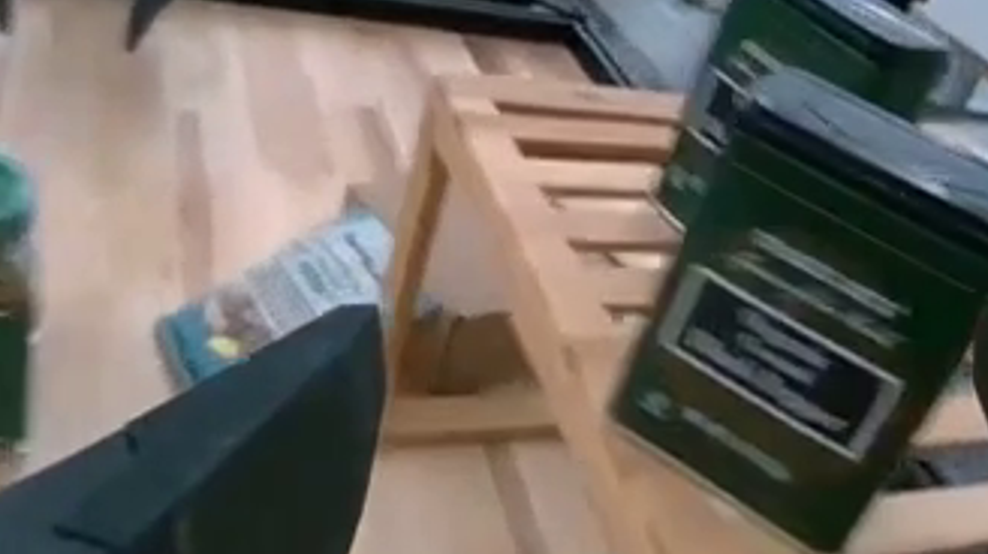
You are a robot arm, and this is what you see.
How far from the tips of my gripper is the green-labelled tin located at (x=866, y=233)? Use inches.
Roughly 3.3 in.

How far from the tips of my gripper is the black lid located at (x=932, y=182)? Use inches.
Roughly 3.5 in.

